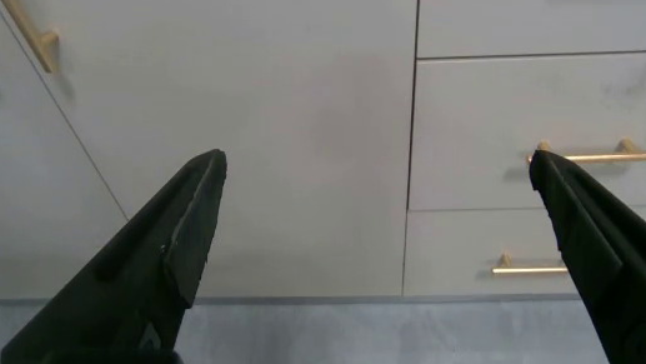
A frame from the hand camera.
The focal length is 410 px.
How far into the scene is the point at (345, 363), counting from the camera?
About 69.2 cm.
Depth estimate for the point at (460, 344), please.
Its depth is about 67.8 cm.
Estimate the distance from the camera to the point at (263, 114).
Close to 42.8 cm.
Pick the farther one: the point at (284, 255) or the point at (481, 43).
My answer is the point at (284, 255).
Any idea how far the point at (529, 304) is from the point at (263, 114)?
roughly 57.8 cm
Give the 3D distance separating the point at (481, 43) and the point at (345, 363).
It's about 55.8 cm.
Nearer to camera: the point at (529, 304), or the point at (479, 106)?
The point at (479, 106).
